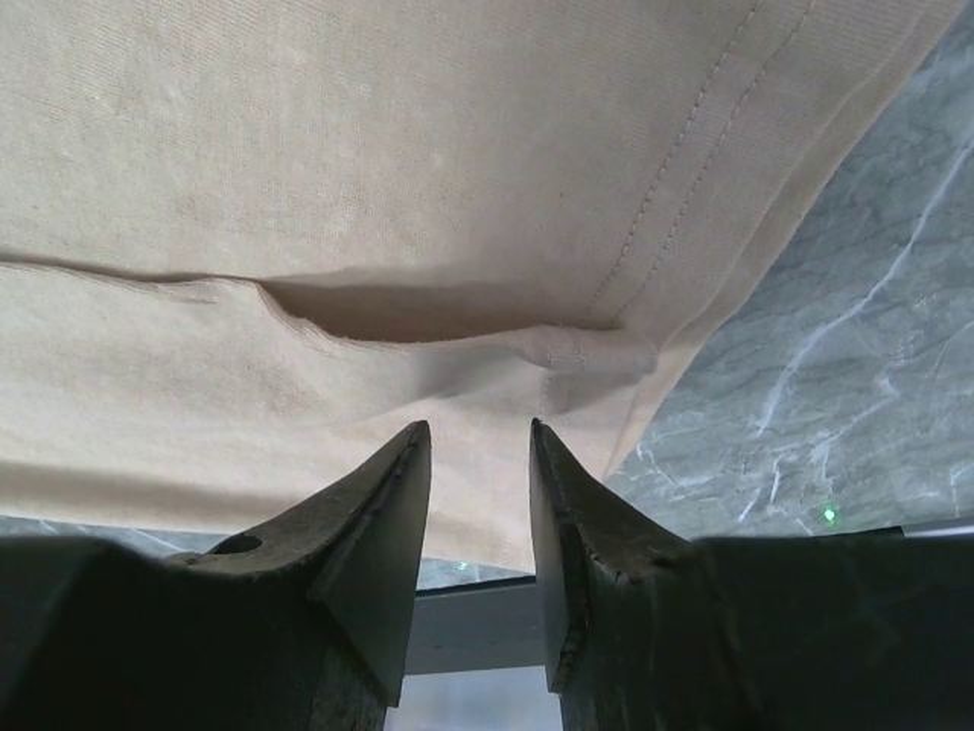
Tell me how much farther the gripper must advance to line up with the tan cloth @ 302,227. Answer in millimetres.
20 mm
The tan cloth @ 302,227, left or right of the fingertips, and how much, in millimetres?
left 36 mm
